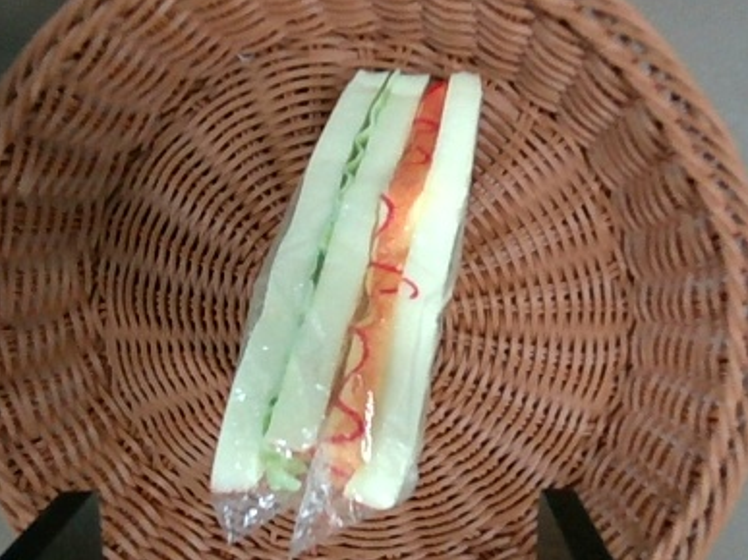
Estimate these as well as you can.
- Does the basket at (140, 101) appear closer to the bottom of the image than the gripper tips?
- No.
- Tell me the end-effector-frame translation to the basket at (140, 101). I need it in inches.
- Go 3.6 in left, 3.6 in up and 5.4 in forward.
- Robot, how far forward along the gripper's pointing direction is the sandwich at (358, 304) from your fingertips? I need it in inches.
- Around 2.1 in forward.
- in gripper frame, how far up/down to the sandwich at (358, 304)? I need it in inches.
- It's 1.3 in up.
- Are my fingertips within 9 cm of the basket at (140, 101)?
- no
